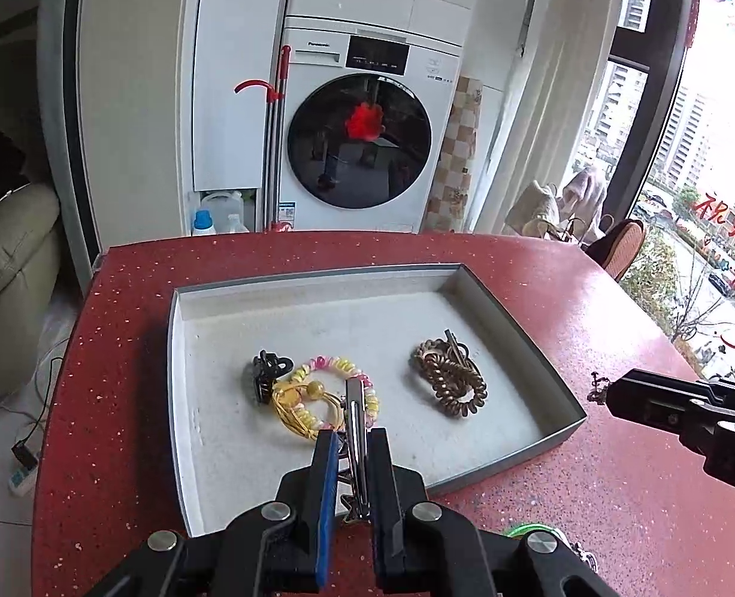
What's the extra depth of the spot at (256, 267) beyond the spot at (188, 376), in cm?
13.4cm
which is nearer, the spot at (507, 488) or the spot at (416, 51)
The spot at (507, 488)
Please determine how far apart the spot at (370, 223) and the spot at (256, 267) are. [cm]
102.7cm
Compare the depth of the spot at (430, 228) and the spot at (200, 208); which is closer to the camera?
The spot at (200, 208)
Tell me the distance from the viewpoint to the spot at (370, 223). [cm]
137.5cm
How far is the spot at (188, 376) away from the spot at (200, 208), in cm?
105.5cm
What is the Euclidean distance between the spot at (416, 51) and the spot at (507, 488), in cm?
121.7cm
